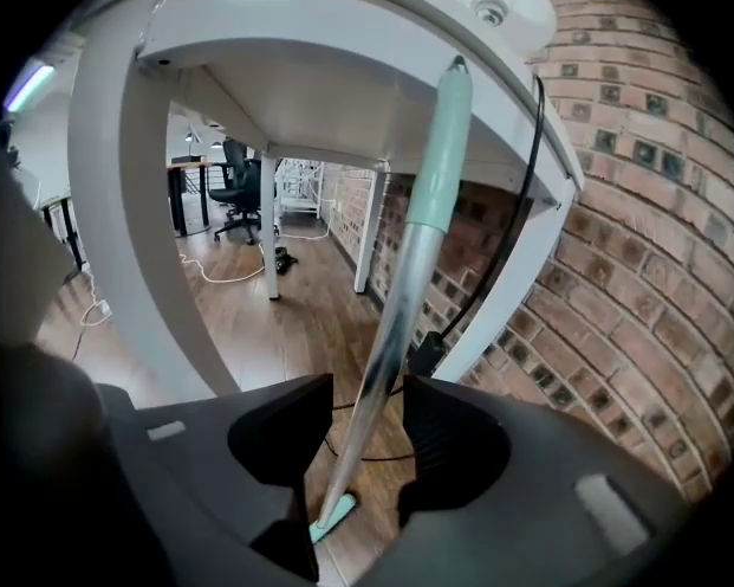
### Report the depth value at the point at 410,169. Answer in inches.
21.1 in

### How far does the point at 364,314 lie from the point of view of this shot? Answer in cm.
95.0 cm

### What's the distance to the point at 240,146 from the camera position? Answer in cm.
143.2 cm

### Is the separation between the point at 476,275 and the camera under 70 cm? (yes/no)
Yes

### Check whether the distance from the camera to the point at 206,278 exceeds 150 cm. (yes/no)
No

